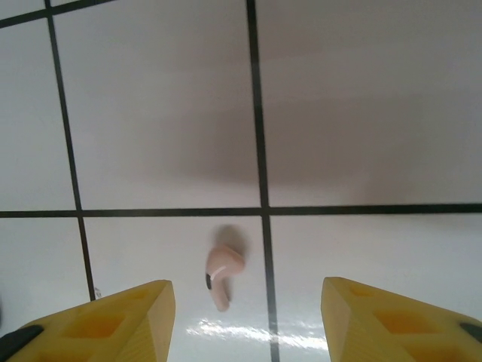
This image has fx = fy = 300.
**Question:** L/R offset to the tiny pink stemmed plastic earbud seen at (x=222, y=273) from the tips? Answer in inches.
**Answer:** From here, 0.4in to the left.

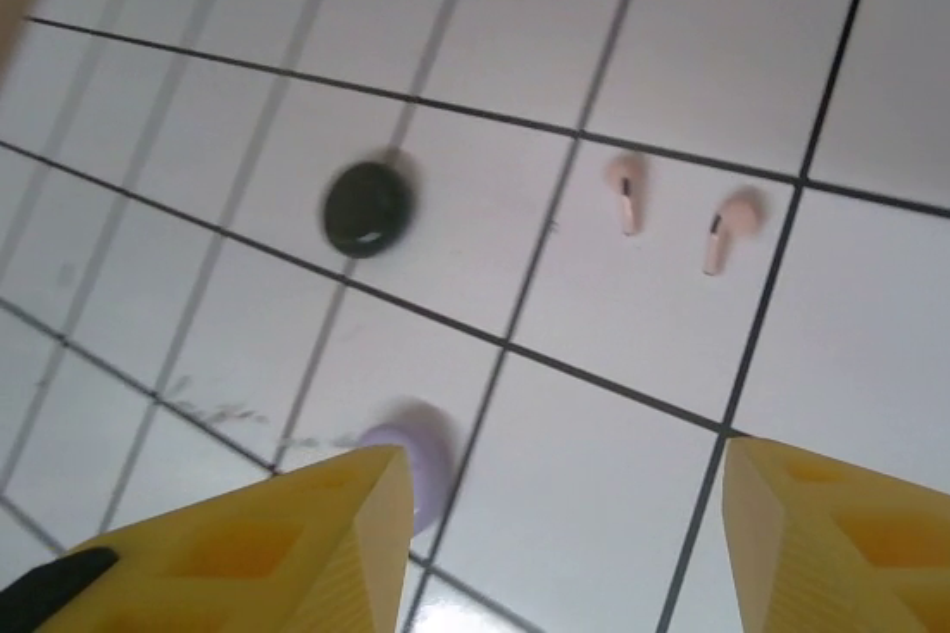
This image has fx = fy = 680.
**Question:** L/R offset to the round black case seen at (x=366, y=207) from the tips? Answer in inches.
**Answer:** From here, 3.6in to the left.

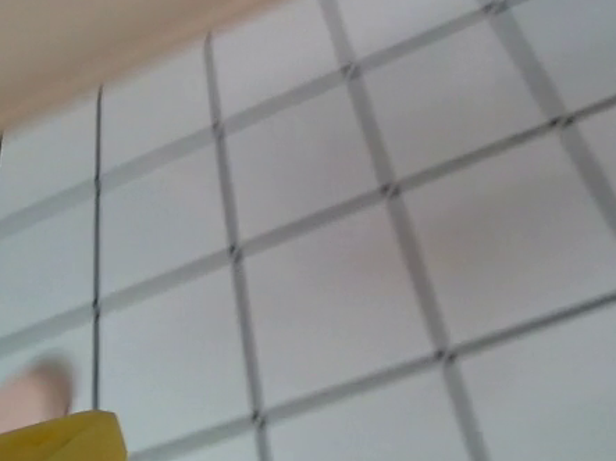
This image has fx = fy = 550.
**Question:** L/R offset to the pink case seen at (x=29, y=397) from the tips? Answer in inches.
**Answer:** From here, 7.5in to the left.

